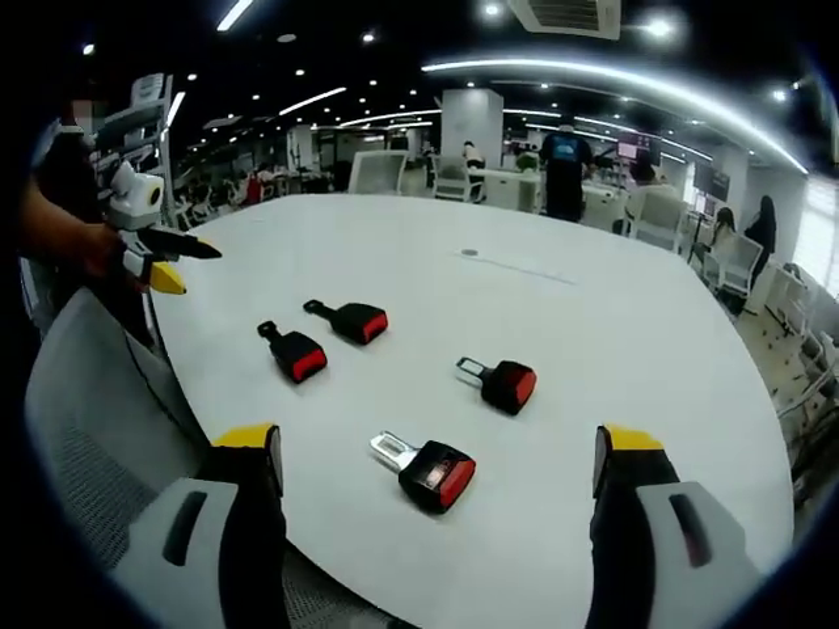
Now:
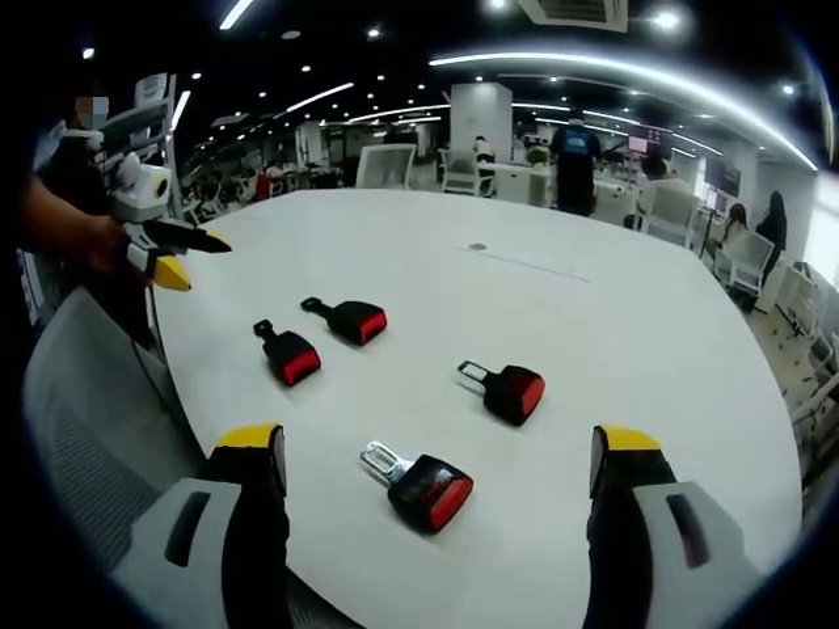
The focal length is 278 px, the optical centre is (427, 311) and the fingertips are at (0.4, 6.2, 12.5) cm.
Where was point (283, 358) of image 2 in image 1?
[291, 356]
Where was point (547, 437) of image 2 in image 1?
[541, 424]
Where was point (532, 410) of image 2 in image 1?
[526, 401]
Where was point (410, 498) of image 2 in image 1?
[421, 480]
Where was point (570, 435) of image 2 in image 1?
[563, 424]
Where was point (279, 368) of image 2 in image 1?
[287, 366]
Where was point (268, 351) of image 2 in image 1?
[274, 351]
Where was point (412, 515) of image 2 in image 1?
[421, 497]
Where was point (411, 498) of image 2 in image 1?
[421, 479]
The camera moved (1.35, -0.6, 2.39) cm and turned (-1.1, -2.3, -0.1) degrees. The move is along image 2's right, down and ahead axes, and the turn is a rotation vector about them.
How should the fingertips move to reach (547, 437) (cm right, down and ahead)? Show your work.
Match in image 1: (541, 424)
Lens distortion: too large to triangulate
Estimated depth ≈ 23.3 cm
Right of the camera ≈ 11.6 cm
Down from the camera ≈ 12.2 cm
From the fingertips = (right, down, depth) − fingertips = (11.6, 12.2, 23.3) − (0.4, 6.2, 12.5) = (11.2, 6.0, 10.8) cm
Would the fingertips close on that exact spot? no
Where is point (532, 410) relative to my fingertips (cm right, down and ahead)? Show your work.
Match in image 1: (526, 401)
Lens distortion: too large to triangulate
Estimated depth ≈ 25.2 cm
Right of the camera ≈ 10.5 cm
Down from the camera ≈ 9.9 cm
From the fingertips = (right, down, depth) − fingertips = (10.5, 9.9, 25.2) − (0.4, 6.2, 12.5) = (10.1, 3.7, 12.7) cm
Would the fingertips close on that exact spot? no
